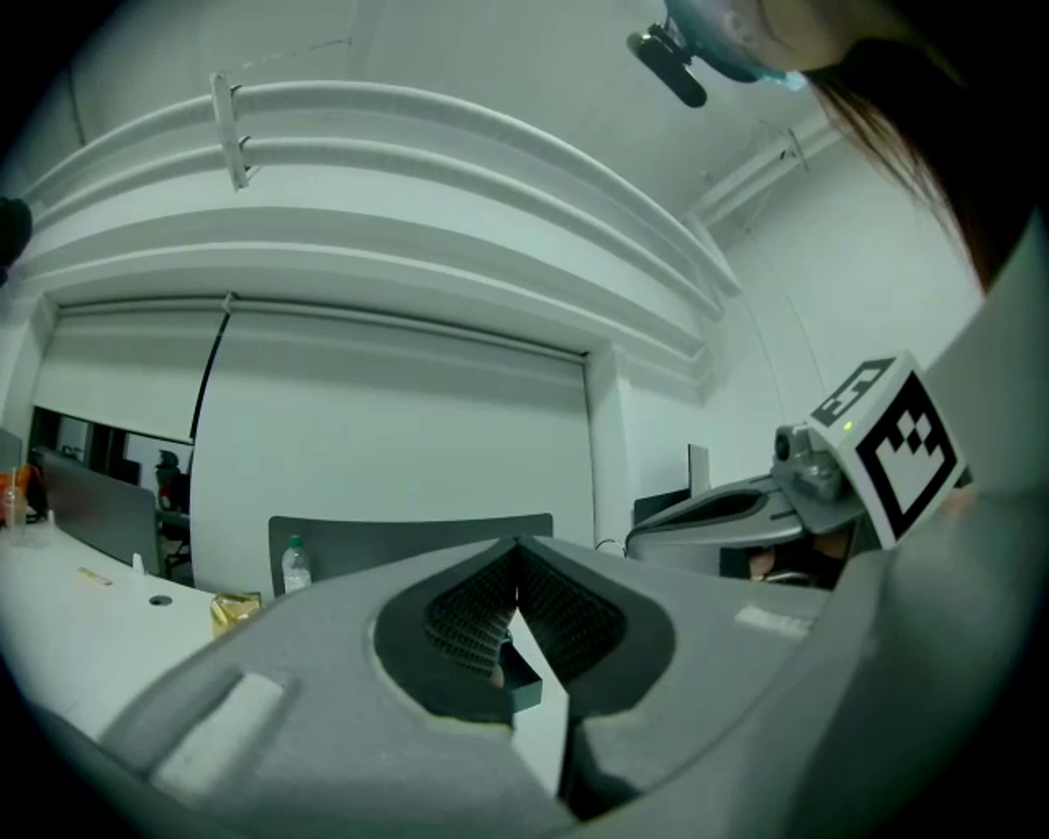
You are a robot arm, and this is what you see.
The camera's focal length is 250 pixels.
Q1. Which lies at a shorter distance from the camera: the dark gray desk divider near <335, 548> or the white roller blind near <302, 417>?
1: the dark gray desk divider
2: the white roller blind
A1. 1: the dark gray desk divider

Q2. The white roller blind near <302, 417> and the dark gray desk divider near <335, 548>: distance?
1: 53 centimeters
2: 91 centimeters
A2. 1: 53 centimeters

